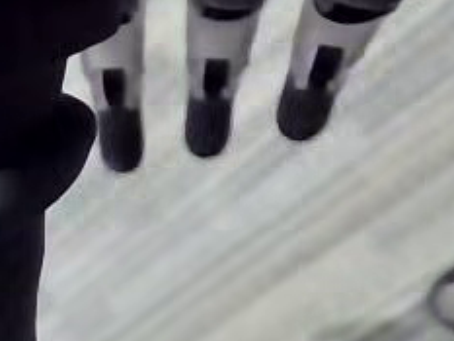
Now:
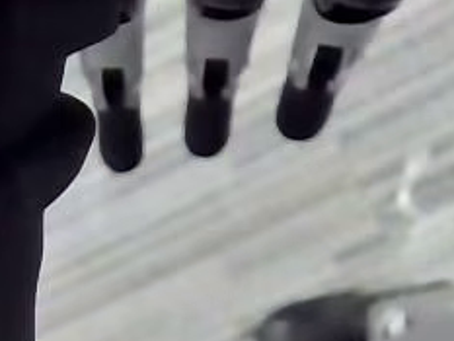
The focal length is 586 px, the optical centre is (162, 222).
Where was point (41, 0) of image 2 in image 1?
on the gripper
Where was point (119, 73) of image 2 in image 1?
on the gripper
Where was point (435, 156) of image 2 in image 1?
out of view
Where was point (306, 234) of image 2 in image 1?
out of view
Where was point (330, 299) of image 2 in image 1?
out of view
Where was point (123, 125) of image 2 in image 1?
on the gripper
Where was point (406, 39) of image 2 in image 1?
out of view
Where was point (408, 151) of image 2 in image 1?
out of view
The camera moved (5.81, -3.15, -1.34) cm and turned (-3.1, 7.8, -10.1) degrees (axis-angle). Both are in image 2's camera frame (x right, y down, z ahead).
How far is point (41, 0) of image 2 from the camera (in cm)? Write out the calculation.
Same point in image 1: it moves with the camera, so can't triangulate
Estimated depth ≈ 5.3 cm
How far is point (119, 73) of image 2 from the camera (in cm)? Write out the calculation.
Same point in image 1: it moves with the camera, so can't triangulate
Estimated depth ≈ 13.7 cm
